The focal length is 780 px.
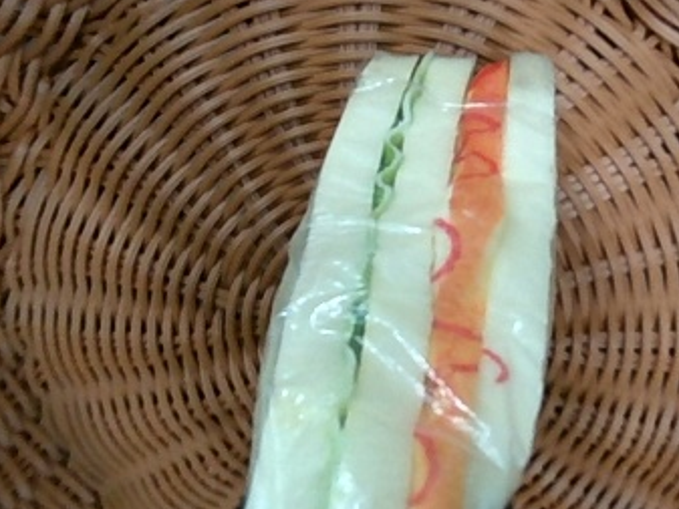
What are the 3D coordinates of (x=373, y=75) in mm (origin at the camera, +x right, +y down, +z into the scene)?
(9, -43, 189)

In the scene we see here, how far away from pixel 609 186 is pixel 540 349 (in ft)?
0.260

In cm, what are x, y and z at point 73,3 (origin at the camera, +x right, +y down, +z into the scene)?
(-7.0, -6.7, 21.8)

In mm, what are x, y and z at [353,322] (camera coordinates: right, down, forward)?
(3, 12, 143)

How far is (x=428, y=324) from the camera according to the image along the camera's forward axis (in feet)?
0.466

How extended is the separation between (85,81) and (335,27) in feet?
0.237

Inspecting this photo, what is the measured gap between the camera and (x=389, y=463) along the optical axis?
5.04 inches

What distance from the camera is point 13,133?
0.237 meters

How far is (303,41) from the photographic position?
0.706ft

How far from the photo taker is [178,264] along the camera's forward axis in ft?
0.772

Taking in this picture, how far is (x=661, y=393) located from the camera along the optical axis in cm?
21.3

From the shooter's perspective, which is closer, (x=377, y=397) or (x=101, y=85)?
(x=377, y=397)

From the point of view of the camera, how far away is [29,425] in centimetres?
25.3

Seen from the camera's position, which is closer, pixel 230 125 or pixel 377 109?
pixel 377 109

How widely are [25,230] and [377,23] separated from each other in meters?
0.120

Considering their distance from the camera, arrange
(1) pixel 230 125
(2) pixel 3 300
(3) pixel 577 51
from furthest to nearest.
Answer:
(2) pixel 3 300 → (1) pixel 230 125 → (3) pixel 577 51

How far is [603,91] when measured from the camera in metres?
0.202

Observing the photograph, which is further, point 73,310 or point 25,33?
point 73,310

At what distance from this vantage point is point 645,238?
20.6 cm

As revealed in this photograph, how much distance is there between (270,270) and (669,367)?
0.385ft

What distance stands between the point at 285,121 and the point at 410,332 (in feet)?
0.327

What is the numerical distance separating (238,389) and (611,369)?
4.32 inches

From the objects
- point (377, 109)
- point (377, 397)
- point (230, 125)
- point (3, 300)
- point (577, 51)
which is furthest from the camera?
point (3, 300)
